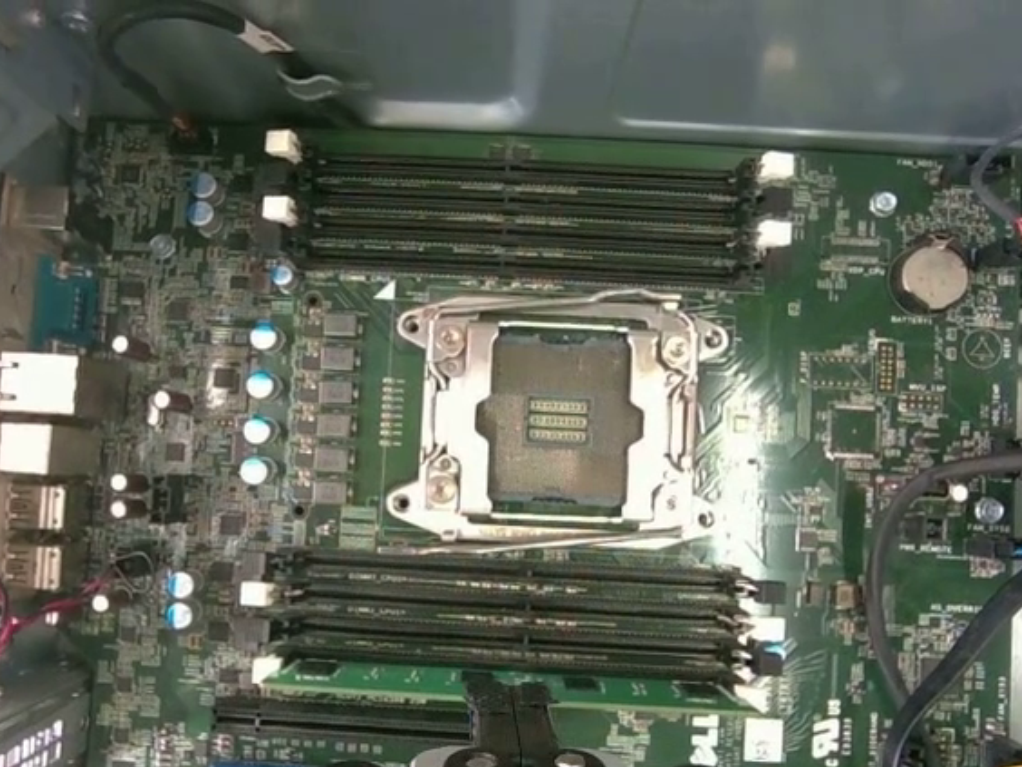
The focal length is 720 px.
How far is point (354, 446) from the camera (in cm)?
22.6
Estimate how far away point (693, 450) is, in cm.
22.0
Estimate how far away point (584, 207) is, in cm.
22.4
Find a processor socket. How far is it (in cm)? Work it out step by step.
Position in the image: (559, 425)
Endpoints: (423, 411), (697, 420)
Size in the image = √((697 - 423)² + (420 - 411)²) = 274 px
True size ≈ 8.4 cm
Depth = focal length · true size / size in the image = 720 · 8.4 / 274 = 22.1 cm
